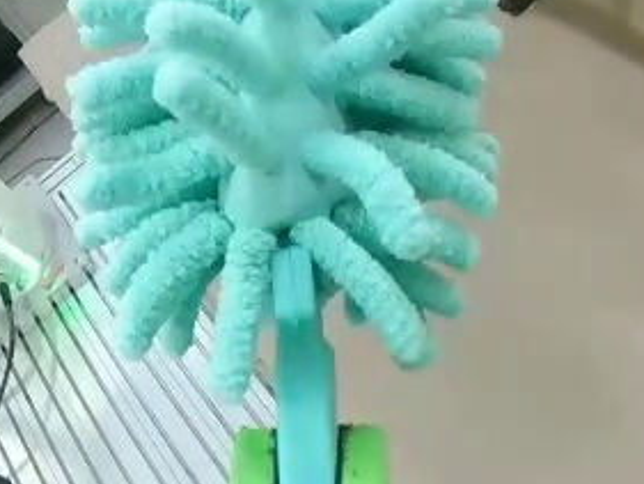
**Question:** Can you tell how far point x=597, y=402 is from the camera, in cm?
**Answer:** 57.9 cm

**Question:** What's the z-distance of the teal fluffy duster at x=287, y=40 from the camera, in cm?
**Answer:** 11.8 cm

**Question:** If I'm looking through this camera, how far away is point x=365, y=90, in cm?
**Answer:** 12.2 cm

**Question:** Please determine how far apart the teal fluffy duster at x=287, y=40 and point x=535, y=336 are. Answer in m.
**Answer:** 0.546 m

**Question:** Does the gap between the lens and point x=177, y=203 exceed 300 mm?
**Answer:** no

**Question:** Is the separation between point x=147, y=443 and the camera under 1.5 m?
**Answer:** yes

